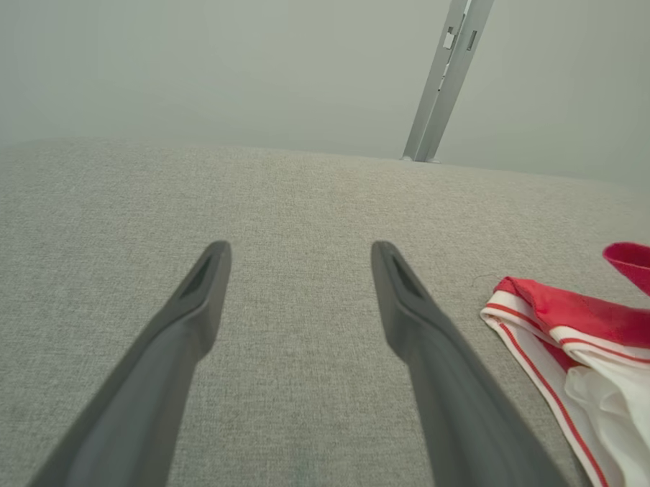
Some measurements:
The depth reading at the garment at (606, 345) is 7.9 in.
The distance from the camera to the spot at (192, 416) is 6.5 in.
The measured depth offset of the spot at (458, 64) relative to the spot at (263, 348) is 19.4 in.
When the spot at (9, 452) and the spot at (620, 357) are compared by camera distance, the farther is the spot at (620, 357).
